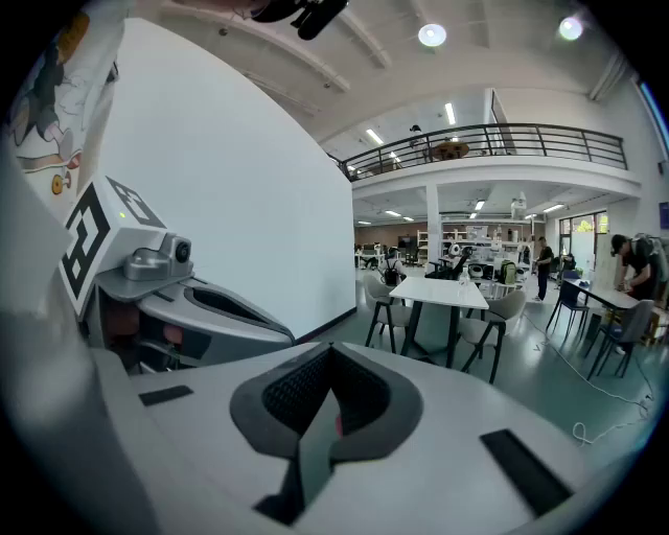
- deeper object, the spot at pixel [251, 182] vs the spot at pixel [379, 234]: The spot at pixel [379, 234]
- deeper object, the spot at pixel [373, 138] vs the spot at pixel [369, 154]: The spot at pixel [373, 138]
- the spot at pixel [430, 171]-to-spot at pixel [407, 134] depth gap: 1.41 meters
- the spot at pixel [246, 182] camera range: 1.11 meters
